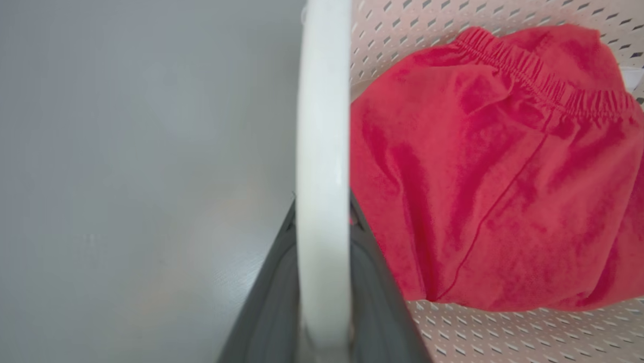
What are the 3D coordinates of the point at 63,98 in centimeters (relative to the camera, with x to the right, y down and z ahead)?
(-24.1, -7.8, 23.1)

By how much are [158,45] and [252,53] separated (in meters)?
0.088

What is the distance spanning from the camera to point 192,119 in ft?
0.802

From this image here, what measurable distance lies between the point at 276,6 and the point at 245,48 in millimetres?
50

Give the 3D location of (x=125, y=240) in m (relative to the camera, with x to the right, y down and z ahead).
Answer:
(-0.171, 0.051, 0.224)

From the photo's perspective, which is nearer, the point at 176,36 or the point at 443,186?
the point at 443,186

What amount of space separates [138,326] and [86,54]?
0.250m

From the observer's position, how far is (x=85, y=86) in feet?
0.766

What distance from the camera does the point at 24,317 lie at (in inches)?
8.14

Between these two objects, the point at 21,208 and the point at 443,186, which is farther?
the point at 21,208

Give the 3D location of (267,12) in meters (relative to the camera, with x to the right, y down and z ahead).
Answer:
(-0.052, -0.161, 0.247)

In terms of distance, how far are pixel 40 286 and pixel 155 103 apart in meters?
0.191

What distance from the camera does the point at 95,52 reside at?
0.231 meters

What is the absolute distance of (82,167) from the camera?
9.36 inches

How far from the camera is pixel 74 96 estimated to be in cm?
23.3

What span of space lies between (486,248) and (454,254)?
20 mm

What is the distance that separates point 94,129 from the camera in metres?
0.238

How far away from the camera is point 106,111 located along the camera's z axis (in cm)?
23.8

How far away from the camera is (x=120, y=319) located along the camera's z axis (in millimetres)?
217

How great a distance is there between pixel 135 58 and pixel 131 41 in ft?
0.052

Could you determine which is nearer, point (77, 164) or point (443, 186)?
point (443, 186)
